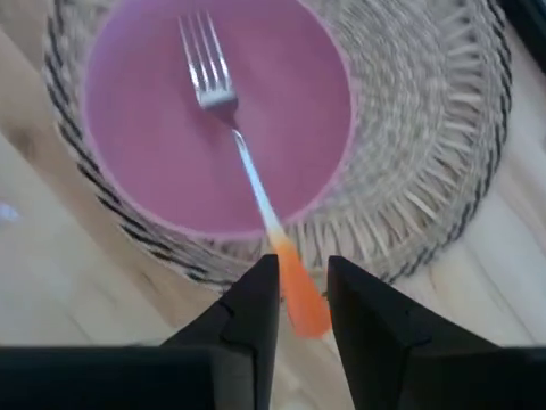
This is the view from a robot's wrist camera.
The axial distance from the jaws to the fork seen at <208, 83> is 160 mm.
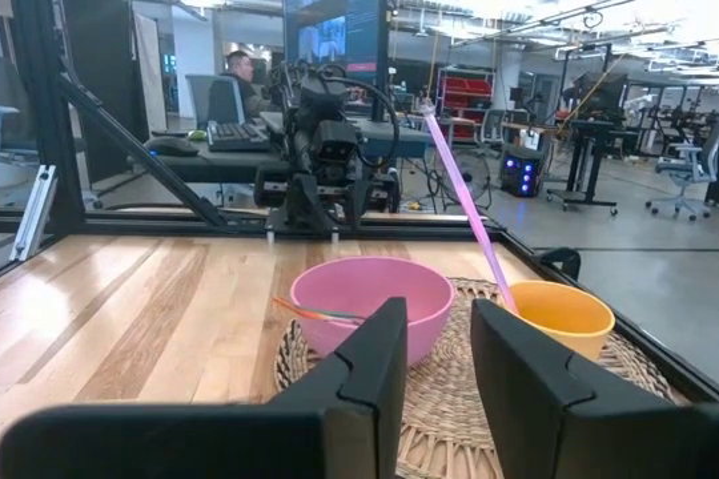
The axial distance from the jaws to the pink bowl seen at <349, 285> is 320 mm.
